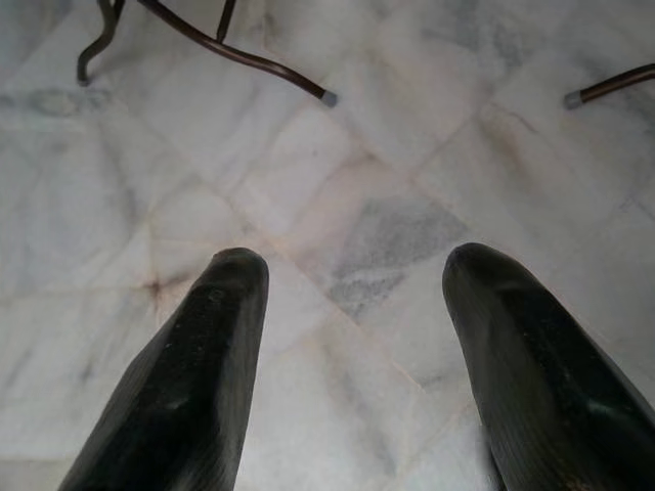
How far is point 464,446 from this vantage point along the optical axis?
0.616 metres

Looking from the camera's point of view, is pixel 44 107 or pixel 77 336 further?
pixel 44 107

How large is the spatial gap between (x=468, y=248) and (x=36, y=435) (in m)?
0.999

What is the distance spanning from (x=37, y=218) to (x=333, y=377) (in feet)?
2.456

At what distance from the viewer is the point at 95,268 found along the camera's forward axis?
855 millimetres

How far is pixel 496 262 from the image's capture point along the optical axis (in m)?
0.086

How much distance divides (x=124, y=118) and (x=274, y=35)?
37.9 cm

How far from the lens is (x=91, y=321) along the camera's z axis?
83.2 cm

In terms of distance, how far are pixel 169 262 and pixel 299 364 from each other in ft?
1.088

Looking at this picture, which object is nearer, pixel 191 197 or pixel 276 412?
pixel 276 412

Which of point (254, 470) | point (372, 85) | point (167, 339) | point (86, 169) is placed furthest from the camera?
point (86, 169)

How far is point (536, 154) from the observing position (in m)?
0.706

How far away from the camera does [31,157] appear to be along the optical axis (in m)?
0.966

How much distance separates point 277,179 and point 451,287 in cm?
72.6

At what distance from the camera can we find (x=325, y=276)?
28.62 inches

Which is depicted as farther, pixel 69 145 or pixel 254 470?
pixel 69 145

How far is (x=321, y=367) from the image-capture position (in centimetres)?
69.1

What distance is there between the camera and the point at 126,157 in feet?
2.942

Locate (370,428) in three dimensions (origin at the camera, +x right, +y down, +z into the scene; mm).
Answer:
(65, 279, 651)

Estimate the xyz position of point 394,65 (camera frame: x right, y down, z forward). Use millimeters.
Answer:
(129, -362, 820)

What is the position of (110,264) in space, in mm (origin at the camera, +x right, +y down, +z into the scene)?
(-446, 31, 849)

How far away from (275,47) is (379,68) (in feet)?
0.751

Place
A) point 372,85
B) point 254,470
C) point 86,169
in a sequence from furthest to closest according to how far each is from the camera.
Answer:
1. point 86,169
2. point 372,85
3. point 254,470
